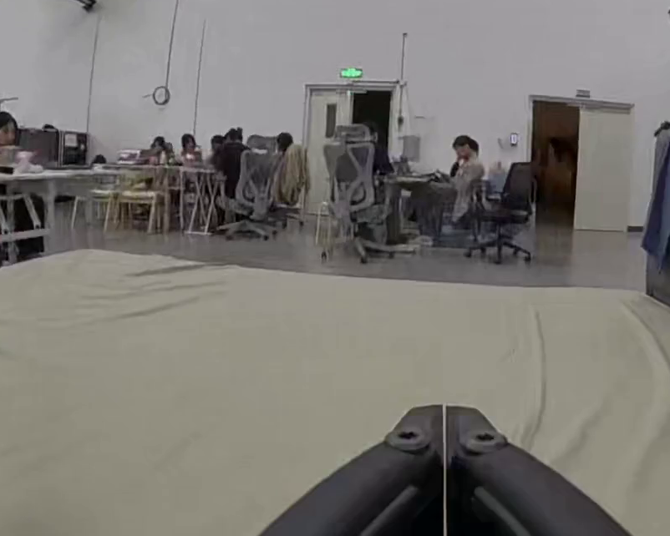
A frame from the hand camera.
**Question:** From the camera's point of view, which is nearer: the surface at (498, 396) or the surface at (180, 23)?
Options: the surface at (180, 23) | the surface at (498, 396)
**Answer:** the surface at (498, 396)

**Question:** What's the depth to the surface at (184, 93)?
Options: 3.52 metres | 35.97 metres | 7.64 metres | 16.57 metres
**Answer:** 7.64 metres

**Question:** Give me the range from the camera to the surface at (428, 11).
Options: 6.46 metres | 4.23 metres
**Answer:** 6.46 metres

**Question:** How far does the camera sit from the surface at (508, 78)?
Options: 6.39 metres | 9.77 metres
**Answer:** 6.39 metres

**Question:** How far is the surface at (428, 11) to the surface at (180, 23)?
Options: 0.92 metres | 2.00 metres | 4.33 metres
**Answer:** 4.33 metres

